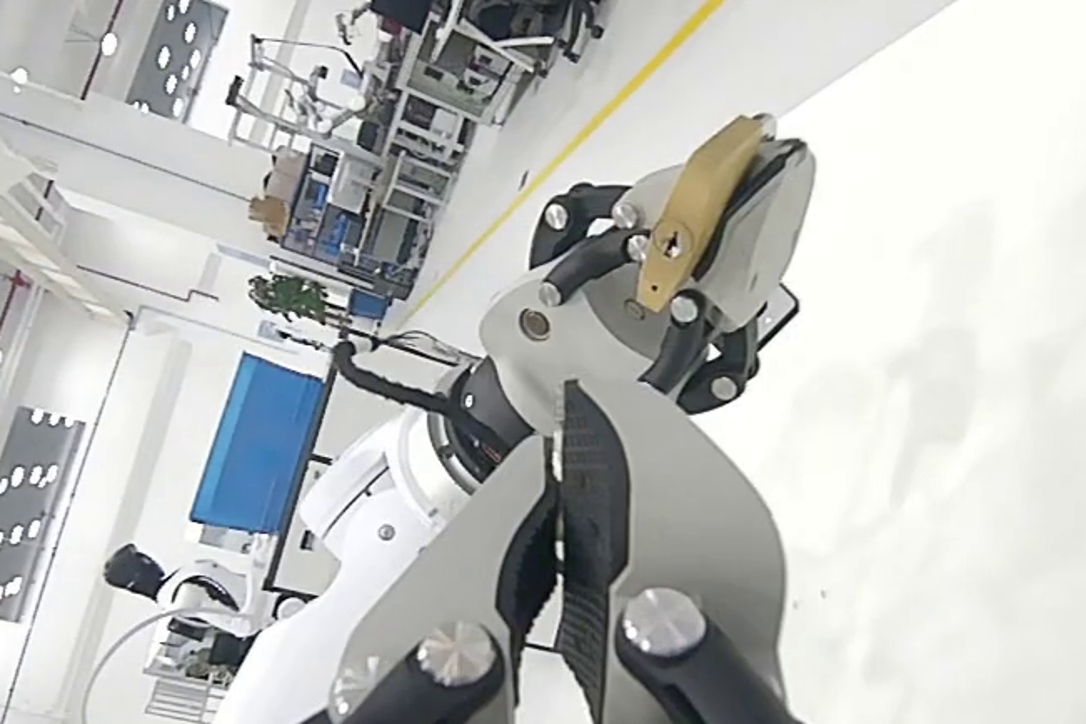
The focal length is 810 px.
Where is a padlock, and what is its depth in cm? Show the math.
Position in the image: (696, 202)
Edges: (642, 304), (746, 116)
Size in the image = √((746 - 642)² + (304 - 116)²) = 215 px
Physical size ≈ 5.5 cm
Depth = focal length × physical size / size in the image = 810 × 5.5 / 215 = 20.7 cm
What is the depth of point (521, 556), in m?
0.107
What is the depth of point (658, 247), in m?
0.218
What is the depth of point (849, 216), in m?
0.475
